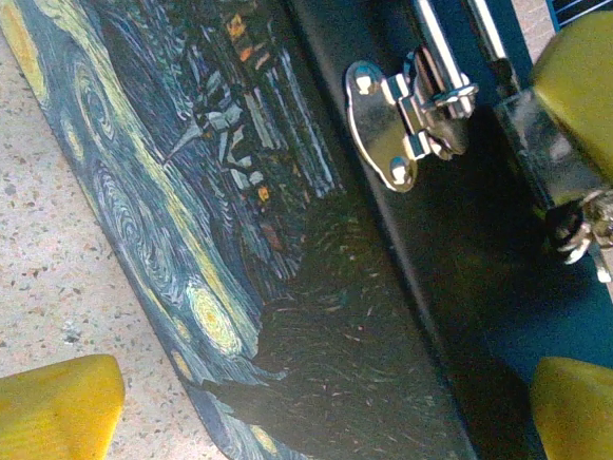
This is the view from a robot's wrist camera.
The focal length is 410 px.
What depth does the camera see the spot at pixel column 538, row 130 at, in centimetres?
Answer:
about 8.1cm
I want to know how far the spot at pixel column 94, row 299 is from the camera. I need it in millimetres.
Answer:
about 202mm
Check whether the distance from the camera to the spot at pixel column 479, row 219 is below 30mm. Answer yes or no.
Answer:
no
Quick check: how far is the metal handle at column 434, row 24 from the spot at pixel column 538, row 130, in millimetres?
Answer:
about 30mm
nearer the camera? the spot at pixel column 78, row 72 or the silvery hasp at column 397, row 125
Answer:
the silvery hasp at column 397, row 125
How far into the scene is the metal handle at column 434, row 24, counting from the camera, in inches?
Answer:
about 2.9in
